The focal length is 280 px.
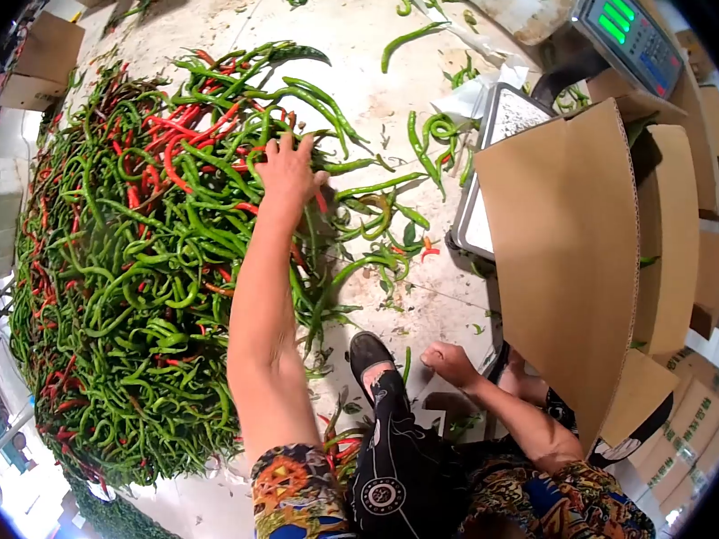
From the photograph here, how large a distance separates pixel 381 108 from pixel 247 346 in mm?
470

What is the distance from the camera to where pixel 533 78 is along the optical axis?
0.430 metres

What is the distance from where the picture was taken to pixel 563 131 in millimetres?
186

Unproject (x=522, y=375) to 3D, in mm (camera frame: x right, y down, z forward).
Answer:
(360, 232, 497)

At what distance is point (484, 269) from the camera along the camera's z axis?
53.7 cm

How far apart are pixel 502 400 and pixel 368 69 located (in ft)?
2.125

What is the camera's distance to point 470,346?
0.579m

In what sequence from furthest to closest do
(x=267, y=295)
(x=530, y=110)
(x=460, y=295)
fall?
(x=460, y=295) → (x=530, y=110) → (x=267, y=295)

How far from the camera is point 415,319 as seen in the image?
1.839ft

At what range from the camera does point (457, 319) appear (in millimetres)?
561

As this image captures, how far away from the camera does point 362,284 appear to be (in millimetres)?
542

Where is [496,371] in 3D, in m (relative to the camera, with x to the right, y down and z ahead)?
(0.312, 0.228, 0.538)

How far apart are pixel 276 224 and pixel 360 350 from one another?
32.8 centimetres

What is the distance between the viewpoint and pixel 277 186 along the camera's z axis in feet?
1.132

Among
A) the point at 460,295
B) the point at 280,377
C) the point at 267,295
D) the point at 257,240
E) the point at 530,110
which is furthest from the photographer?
the point at 460,295

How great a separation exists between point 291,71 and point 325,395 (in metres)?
0.723

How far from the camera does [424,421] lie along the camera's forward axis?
24.56 inches

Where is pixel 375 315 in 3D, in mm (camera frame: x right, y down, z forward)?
(33, 95, 557)

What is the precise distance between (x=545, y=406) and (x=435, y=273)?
35.1 centimetres

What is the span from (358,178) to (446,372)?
1.265ft

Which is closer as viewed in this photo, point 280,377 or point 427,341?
point 280,377

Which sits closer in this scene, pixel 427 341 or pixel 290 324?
pixel 290 324

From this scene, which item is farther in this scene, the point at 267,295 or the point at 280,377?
the point at 267,295
